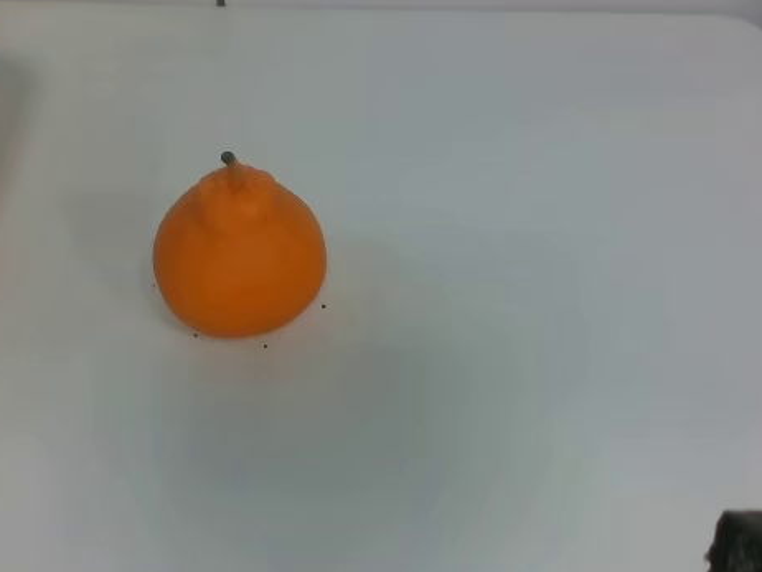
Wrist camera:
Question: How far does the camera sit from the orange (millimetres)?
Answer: 454

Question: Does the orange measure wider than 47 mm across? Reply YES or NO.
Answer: YES

